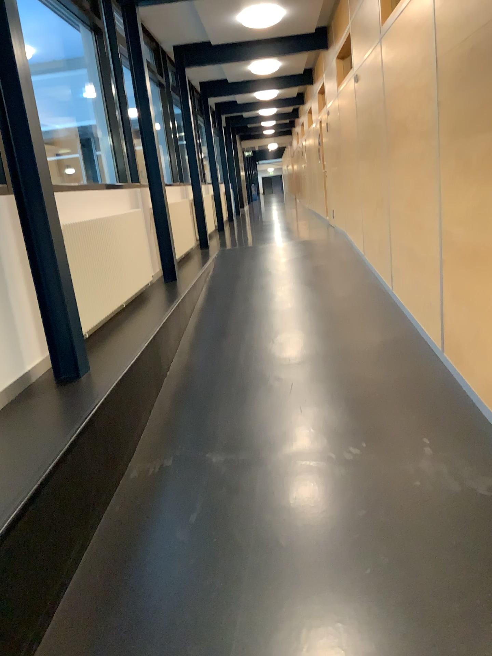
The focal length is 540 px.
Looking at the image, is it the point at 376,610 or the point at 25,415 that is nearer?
the point at 376,610

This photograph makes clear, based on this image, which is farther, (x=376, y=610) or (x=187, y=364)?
(x=187, y=364)

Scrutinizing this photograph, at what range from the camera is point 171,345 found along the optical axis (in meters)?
4.39

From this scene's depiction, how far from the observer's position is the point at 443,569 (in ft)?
6.56

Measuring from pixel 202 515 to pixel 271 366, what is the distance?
1.74m

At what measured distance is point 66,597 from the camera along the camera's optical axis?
81.8 inches

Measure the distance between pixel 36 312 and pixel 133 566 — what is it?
1595 mm

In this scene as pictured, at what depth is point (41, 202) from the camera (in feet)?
9.53

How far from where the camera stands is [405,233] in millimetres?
4508

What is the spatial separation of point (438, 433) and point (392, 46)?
119 inches

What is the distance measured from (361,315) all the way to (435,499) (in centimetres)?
266

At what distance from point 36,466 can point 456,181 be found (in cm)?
268

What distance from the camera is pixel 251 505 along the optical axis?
2.54 m

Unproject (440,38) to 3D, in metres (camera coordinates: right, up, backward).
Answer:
(1.13, 1.62, -3.13)

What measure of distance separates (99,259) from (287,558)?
2.82 m

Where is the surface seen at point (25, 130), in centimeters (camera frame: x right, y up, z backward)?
(-115, 100, -286)

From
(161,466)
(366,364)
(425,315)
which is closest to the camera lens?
(161,466)

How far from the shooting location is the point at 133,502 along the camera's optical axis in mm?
2678

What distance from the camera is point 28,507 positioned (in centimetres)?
190

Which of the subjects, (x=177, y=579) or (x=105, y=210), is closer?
(x=177, y=579)

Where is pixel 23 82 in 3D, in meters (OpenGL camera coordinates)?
(-1.16, 1.25, -2.86)

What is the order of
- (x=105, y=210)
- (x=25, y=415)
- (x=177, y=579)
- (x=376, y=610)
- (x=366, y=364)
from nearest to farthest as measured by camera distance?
1. (x=376, y=610)
2. (x=177, y=579)
3. (x=25, y=415)
4. (x=366, y=364)
5. (x=105, y=210)

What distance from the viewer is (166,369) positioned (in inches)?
161
